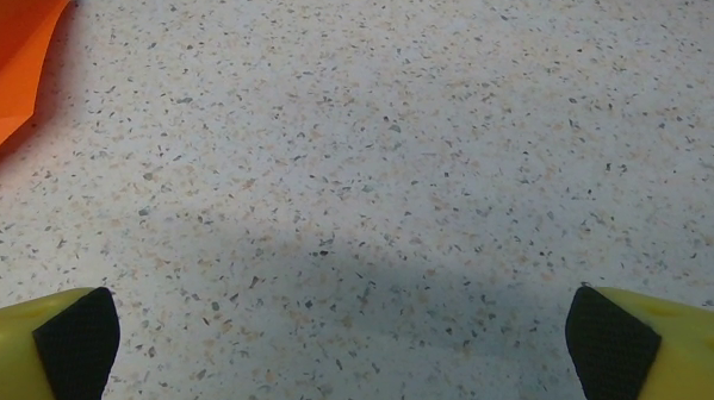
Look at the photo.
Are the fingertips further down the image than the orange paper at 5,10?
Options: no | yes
yes
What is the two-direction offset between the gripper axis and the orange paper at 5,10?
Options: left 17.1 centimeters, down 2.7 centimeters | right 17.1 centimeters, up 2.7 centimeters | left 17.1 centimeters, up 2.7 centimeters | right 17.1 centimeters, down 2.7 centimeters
left 17.1 centimeters, up 2.7 centimeters
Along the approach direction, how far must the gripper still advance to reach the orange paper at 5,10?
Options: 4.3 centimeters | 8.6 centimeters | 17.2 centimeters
17.2 centimeters
